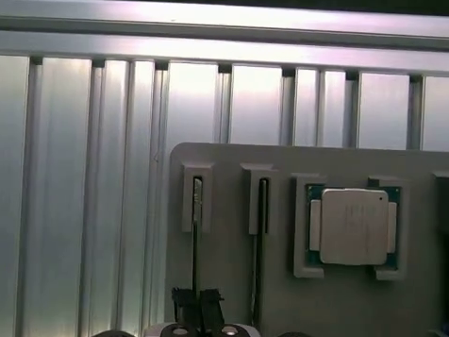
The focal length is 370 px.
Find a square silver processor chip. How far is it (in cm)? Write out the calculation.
Location: (354, 219)
Edge pixels: (353, 265), (355, 189)
Span in pixels = √((355 - 353)² + (265 - 189)²) = 76 px
True span ≈ 4.3 cm
Distance from the camera = focal length · true span / span in pixels = 370 · 4.3 / 76 = 20.9 cm
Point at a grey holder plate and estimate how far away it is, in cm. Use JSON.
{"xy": [379, 317], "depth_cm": 22.1}
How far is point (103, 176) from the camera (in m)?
0.233
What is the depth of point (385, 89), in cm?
23.0
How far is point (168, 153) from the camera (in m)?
0.231
